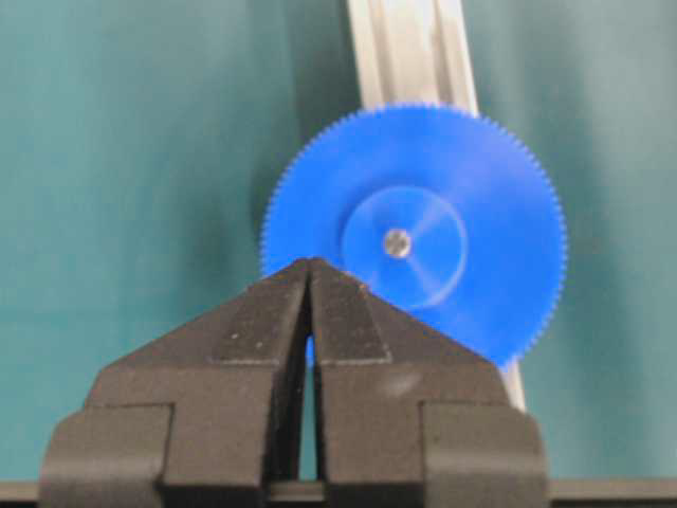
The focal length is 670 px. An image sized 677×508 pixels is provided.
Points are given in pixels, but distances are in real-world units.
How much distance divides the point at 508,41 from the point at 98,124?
10.22 inches

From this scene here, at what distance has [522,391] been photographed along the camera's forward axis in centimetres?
34.0

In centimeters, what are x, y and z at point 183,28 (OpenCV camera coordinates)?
(-9.2, -14.3, 43.2)

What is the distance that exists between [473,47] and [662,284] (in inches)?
6.44

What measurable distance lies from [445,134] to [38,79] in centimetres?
28.9

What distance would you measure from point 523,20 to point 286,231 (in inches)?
7.07

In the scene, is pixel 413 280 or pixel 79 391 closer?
pixel 413 280

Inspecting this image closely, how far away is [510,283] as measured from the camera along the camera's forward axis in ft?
1.026

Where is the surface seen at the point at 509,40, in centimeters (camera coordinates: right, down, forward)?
(10.3, -11.7, 37.7)

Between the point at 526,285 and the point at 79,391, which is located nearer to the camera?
the point at 526,285

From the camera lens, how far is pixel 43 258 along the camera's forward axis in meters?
0.432

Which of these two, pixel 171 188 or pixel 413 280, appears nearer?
pixel 413 280

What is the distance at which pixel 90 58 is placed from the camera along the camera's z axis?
0.448 meters

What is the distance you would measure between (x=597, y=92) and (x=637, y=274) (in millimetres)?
100

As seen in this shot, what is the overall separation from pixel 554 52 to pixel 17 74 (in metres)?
0.351

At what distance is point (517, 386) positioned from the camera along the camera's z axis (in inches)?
13.33

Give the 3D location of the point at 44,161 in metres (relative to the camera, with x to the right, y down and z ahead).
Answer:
(-0.186, -0.058, 0.444)

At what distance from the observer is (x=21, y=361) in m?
0.424

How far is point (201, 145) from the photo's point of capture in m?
0.415

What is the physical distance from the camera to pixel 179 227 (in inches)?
16.15

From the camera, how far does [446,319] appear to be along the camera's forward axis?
1.039 feet
